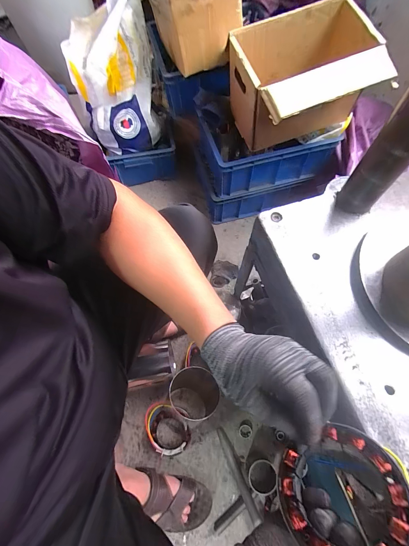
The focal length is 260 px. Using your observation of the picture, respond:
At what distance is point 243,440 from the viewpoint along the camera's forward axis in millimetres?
694

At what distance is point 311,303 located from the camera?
405mm

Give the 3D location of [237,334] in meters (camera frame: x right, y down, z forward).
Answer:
(0.040, 0.075, 0.304)

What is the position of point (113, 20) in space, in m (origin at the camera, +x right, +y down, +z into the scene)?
(-0.245, -0.684, 0.728)

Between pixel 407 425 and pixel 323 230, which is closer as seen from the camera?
pixel 407 425

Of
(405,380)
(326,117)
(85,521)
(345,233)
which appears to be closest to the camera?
(85,521)

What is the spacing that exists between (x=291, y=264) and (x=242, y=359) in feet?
0.767

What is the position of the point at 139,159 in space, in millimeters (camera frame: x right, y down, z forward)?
(-238, -419, 973)

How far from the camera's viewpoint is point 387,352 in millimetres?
373

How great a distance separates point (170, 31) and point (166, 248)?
734mm

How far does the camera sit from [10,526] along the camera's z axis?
0.724 feet

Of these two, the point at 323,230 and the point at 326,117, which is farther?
the point at 326,117

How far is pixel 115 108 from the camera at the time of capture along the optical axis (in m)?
0.867

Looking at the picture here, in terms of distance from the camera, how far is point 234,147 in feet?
2.943

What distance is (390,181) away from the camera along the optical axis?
40.2 cm

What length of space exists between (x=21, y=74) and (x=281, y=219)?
68.0 centimetres

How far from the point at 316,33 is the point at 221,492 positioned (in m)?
1.234

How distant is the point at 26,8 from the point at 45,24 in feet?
0.253

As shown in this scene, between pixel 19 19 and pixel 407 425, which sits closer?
pixel 407 425

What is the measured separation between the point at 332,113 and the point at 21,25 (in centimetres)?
133.6

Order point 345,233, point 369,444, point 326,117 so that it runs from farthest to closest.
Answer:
point 326,117 > point 345,233 > point 369,444

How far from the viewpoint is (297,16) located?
2.108ft

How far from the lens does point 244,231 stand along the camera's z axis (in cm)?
98.6
